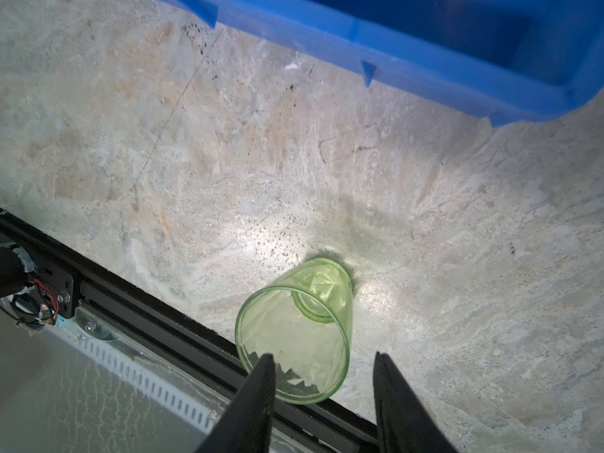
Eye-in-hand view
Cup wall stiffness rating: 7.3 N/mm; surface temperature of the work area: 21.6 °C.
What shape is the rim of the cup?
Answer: The rim is round.
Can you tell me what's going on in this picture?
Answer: A robot's gripper is above a pale, marble-patterned surface with a green see-through cup near its fingers and a blue plastic container at the top edge.
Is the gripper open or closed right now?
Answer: The gripper is open.
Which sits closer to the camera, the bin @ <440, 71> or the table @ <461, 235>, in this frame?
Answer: The bin.
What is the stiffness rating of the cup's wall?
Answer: The cup's wall stiffness rating is 7.3 N/mm.
